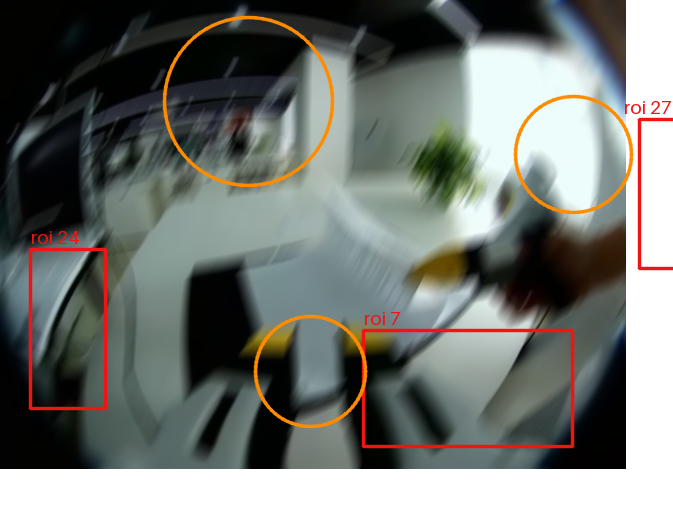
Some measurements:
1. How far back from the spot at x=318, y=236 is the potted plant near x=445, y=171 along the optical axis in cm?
19.6 cm
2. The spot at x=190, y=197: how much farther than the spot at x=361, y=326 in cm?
65.0 cm
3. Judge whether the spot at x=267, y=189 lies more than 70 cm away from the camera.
Yep
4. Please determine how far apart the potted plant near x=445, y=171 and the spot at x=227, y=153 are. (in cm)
466.8 cm
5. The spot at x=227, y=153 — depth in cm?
424.2 cm
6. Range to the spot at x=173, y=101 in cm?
390.2 cm
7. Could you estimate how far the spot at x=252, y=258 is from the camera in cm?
42.2 cm
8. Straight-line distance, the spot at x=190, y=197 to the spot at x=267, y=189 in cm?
41.3 cm
